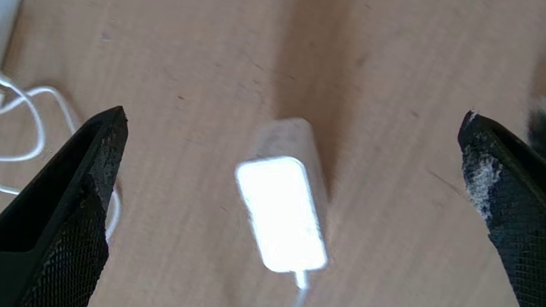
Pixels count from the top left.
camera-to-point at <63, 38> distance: 26.3cm
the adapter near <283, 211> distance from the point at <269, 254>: 2.4cm
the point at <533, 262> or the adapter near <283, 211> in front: the point at <533, 262>
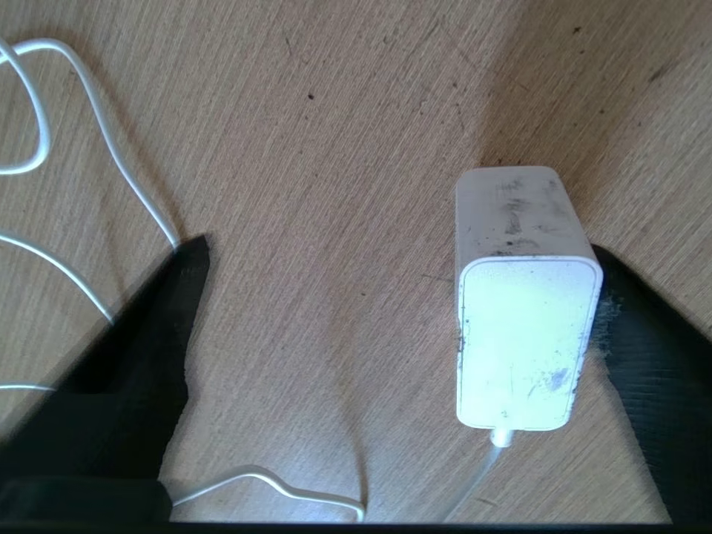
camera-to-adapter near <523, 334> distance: 10.8cm
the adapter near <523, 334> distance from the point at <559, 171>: 6.5cm
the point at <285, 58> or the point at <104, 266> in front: the point at <285, 58>
